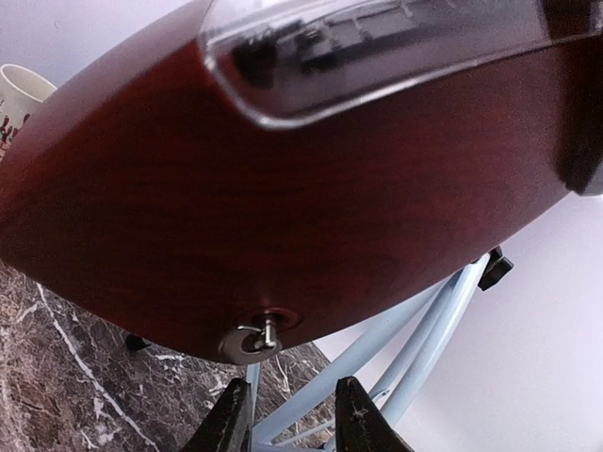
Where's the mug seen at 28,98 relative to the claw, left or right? left
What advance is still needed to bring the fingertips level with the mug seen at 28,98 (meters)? 0.190
